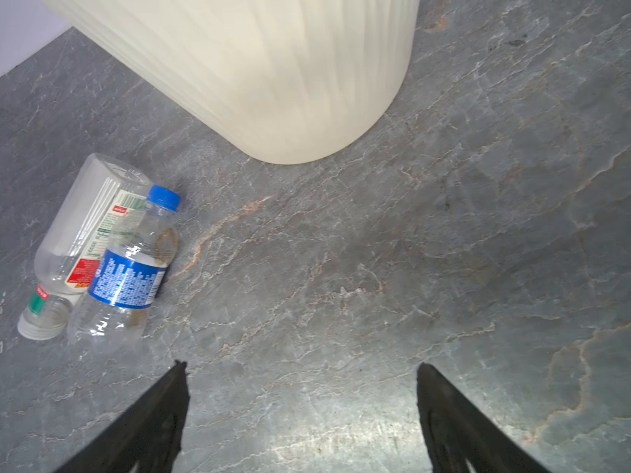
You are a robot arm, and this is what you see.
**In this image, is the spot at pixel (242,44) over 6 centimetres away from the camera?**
Yep.

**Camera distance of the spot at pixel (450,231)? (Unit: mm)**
219

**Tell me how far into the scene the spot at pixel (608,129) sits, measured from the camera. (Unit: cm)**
20.2

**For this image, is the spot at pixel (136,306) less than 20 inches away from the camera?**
Yep.

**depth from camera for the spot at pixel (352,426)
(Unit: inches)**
8.5

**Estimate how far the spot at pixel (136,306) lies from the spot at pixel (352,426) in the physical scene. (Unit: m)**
0.221

